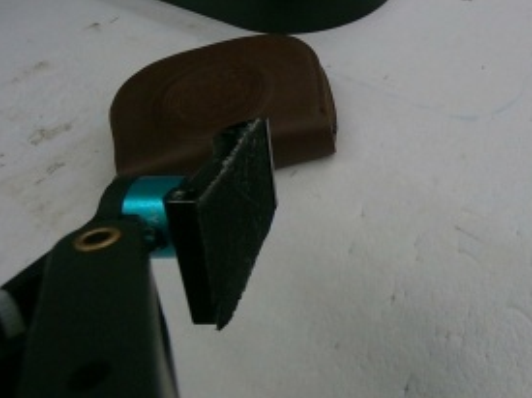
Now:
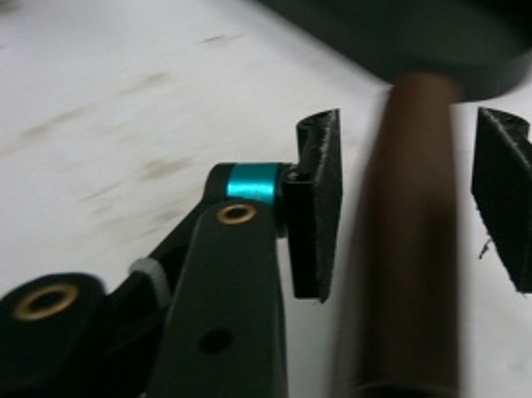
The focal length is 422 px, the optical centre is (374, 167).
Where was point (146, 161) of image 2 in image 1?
[31, 132]
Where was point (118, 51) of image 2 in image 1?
[0, 52]
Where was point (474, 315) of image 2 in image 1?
[332, 185]
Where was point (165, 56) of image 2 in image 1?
[46, 48]
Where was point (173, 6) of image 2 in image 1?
[52, 7]
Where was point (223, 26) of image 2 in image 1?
[101, 13]
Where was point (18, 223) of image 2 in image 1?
out of view
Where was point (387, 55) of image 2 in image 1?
out of view
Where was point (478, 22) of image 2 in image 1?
out of view
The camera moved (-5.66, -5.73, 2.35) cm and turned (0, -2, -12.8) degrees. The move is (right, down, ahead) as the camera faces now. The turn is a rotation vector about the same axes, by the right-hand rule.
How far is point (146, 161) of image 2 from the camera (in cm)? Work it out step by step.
Same point in image 1: (31, 132)
Lens distortion: small
Without the rotation = (31, 132) rotated by (0, 2, 12.8) degrees = (70, 61)
Disparity in y = 61 − 161 = -100 px
Pixels from centre = 61 − 167 = -106 px
Depth = (focal length × move down − pixels from centre × move ahead) / disparity = (422 × (-5.73) − (-106) × 2.35) / (-100) = (-2418.06 − (-249.1)) / (-100) = -2168.96 / (-100) = 21.7 cm
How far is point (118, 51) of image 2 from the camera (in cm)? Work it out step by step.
Same point in image 1: (0, 52)
Lens distortion: small
Without the rotation = (0, 52) rotated by (0, 2, 12.8) degrees = (59, -21)
Disparity in y = -21 − 51 = -72 px
Pixels from centre = -21 − 167 = -188 px
Depth = (focal length × move down − pixels from centre × move ahead) / disparity = (422 × (-5.73) − (-188) × 2.35) / (-72) = (-2418.06 − (-441.8)) / (-72) = -1976.26 / (-72) = 27.4 cm
